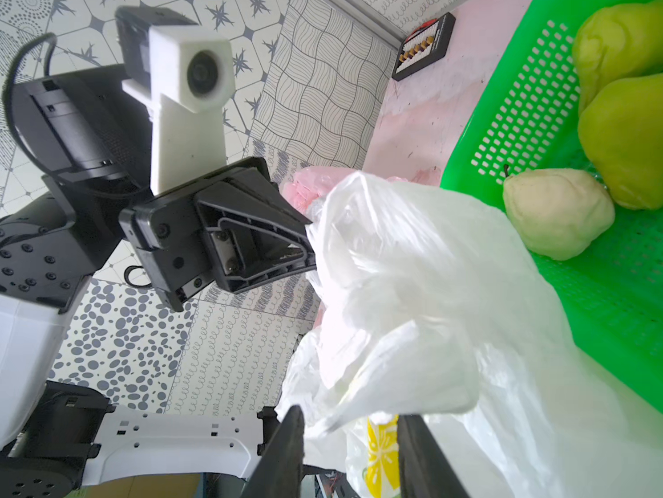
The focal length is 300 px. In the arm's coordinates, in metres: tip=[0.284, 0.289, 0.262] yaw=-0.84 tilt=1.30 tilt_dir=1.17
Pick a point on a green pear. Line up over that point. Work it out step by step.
Green pear: pixel (651, 119)
Spot straight below the gripper: (348, 418)
Offset right in the image ≈ 0.099 m
Offset up in the image ≈ 0.167 m
Image right, in the arm's axes = (cos(yaw), sin(yaw)) = (cos(-0.84), sin(-0.84)) = (0.667, -0.745)
Image up, in the arm's axes = (-sin(yaw), cos(yaw)) = (0.745, 0.667)
Move = offset right × image right + offset up × image up = 0.099 × (0.667, -0.745) + 0.167 × (0.745, 0.667) = (0.190, 0.038) m
New position = tip + move = (0.284, 0.289) + (0.190, 0.038) = (0.474, 0.327) m
Distance to move = √(0.190² + 0.038²) = 0.194 m
Lined up to begin with (within 0.02 m)? 0.194 ≥ 0.02, so no
